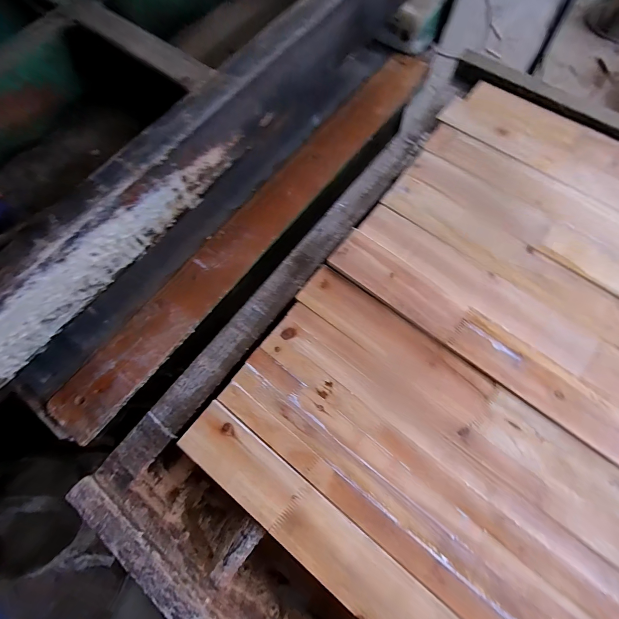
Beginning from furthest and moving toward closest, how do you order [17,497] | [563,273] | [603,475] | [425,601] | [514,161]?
1. [17,497]
2. [514,161]
3. [563,273]
4. [603,475]
5. [425,601]

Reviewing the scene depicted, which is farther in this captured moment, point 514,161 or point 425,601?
point 514,161

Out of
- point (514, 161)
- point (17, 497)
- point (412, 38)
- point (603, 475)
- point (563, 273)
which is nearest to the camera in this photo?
point (603, 475)

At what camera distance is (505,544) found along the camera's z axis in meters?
0.40

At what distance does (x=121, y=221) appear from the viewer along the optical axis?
0.40 m

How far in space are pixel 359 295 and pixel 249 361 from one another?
201 millimetres

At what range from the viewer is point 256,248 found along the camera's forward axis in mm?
577

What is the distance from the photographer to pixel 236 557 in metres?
0.42

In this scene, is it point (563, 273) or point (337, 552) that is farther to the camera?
point (563, 273)

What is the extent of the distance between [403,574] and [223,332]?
41.3 centimetres

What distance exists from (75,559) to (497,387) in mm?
1559

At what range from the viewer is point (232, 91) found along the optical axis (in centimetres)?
42.4

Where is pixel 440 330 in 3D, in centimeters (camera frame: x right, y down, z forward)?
(19.8, 3.2, 47.8)

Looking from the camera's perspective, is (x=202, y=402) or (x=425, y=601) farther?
(x=202, y=402)

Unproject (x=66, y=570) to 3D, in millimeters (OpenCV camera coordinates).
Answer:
(-874, 941, 1138)

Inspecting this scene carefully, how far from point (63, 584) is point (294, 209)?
1.54m

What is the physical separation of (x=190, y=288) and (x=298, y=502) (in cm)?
37.9

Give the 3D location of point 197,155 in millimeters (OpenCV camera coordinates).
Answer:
(-153, -211, 433)

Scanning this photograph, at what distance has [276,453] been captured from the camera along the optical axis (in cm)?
44.3

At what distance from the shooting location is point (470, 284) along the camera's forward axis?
0.50 meters

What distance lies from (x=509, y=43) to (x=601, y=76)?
0.56 m

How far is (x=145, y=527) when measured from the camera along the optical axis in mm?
441

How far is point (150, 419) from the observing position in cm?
48.6
